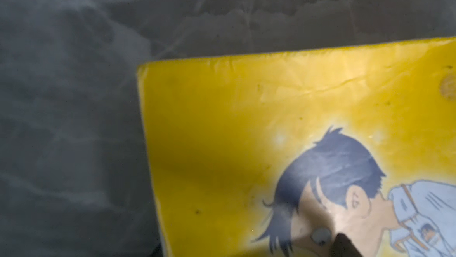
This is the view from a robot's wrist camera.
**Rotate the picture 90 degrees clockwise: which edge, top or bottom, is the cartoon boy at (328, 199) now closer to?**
bottom

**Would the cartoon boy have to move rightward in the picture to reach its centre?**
no

